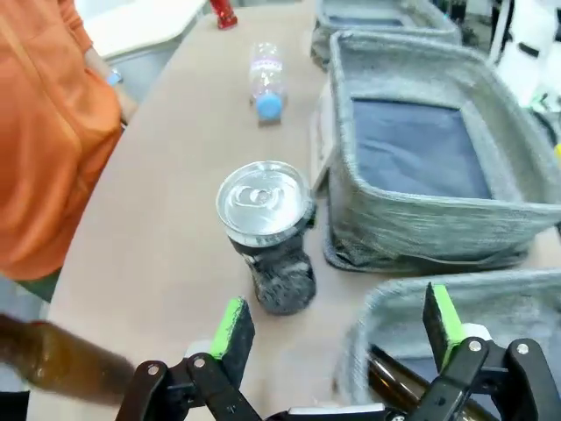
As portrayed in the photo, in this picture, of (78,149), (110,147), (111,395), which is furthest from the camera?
(110,147)

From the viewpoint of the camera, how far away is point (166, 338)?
0.267m

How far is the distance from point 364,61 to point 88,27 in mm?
1267

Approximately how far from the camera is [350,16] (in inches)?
23.41

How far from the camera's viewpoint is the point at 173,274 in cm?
30.5

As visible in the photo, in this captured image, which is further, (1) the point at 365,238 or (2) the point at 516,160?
(2) the point at 516,160

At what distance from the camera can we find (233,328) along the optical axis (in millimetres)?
115

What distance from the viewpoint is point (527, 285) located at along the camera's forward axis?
0.592 ft

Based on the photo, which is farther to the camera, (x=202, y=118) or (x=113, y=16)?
(x=113, y=16)

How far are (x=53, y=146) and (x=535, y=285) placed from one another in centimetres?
54.1

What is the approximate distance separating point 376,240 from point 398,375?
10.3cm

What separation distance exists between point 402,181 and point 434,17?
14.63 inches

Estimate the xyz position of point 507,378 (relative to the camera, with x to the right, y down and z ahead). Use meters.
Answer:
(0.073, 0.052, 0.073)

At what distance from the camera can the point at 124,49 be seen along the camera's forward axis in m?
0.717

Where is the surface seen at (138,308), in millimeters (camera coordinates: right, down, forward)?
(-142, 93, 287)

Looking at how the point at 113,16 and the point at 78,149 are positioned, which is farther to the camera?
the point at 113,16

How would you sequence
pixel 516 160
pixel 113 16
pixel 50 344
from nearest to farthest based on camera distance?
1. pixel 50 344
2. pixel 516 160
3. pixel 113 16

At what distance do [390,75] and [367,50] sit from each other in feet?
0.163

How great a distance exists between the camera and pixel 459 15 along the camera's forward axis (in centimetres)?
124.2

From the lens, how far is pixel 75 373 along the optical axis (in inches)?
6.61

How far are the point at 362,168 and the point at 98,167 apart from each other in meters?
0.389

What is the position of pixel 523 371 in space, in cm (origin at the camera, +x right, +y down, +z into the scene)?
(7.2, 4.6, 6.5)

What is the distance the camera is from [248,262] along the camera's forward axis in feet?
0.633
